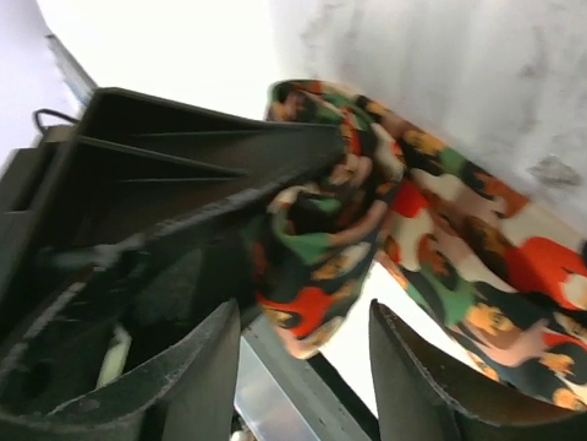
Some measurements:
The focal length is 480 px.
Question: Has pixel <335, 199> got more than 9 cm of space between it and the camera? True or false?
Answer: true

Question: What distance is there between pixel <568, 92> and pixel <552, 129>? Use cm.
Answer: 1.0 cm

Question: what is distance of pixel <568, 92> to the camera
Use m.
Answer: 0.105 m

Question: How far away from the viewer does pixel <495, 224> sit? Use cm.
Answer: 13.2 cm

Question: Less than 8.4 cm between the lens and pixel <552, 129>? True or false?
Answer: false

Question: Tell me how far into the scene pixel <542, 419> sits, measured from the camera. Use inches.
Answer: 2.4 in

